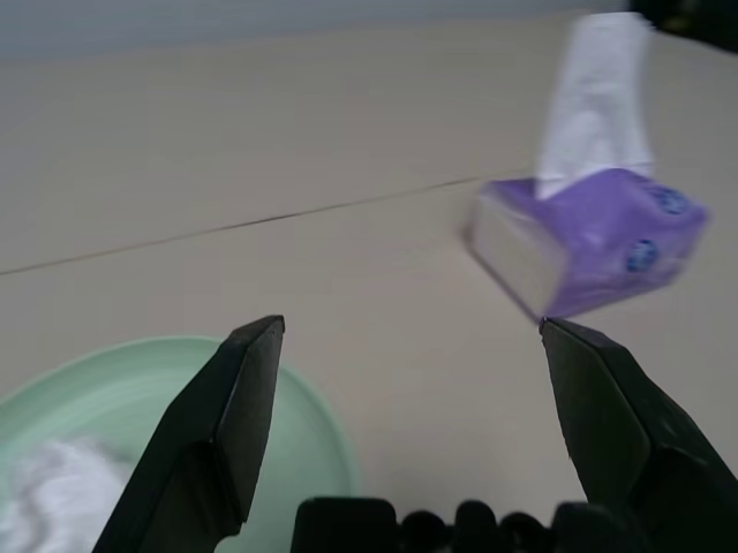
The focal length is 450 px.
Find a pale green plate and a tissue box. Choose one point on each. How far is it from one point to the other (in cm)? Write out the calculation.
Pale green plate: at (108, 396), depth ≈ 23.3 cm
Tissue box: at (614, 236), depth ≈ 27.2 cm
Gap in the image plane ≈ 29.7 cm
Depth gap = 27.2 - 23.3 = 3.9 cm
Total distance = √(gap in the image plane² + depth gap²) = √(29.7² + 3.9²) = 30.0 cm
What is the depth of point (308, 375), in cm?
26.6
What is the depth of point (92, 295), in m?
0.31
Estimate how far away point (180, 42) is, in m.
0.77
